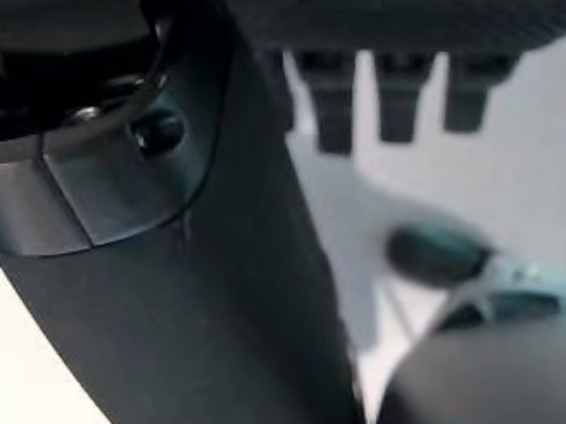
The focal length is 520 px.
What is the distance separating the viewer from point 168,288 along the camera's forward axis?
0.230 feet

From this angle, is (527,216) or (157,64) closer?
(157,64)

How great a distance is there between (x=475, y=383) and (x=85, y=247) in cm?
6.5

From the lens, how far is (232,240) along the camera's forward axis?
68 mm

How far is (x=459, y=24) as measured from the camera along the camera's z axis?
0.068m

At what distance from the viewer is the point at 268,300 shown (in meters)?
0.076

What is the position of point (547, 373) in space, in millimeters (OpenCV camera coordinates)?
(43, 27, 81)

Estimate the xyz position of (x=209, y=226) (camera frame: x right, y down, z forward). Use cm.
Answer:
(-0.9, 0.2, 6.5)

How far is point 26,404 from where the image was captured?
648 millimetres

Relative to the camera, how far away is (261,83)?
0.073 meters

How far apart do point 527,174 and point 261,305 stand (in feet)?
1.850

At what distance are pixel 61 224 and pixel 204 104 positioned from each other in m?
0.021

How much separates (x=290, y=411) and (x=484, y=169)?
540mm

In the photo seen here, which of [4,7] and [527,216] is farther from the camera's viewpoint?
[527,216]

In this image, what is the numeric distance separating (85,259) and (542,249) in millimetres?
576

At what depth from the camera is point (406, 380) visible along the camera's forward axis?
10.6cm

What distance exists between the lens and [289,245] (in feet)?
0.254

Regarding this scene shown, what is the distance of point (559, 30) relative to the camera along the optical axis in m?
0.070

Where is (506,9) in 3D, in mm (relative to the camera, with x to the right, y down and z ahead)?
(29, -26, 63)
